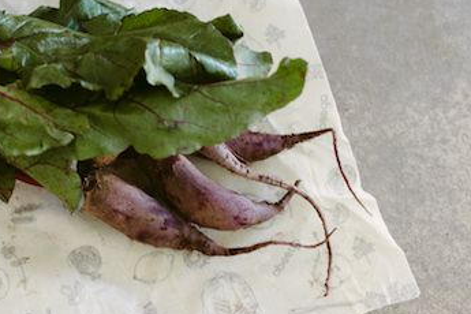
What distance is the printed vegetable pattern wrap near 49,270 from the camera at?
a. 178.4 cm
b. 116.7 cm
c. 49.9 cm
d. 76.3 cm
d. 76.3 cm
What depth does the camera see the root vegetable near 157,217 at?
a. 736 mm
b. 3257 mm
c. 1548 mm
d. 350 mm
a. 736 mm
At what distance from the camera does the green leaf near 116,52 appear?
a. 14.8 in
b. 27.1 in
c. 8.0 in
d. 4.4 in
b. 27.1 in
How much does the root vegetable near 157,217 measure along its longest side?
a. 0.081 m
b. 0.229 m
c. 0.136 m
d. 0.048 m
c. 0.136 m
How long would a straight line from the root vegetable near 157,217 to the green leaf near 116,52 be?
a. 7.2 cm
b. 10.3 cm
b. 10.3 cm
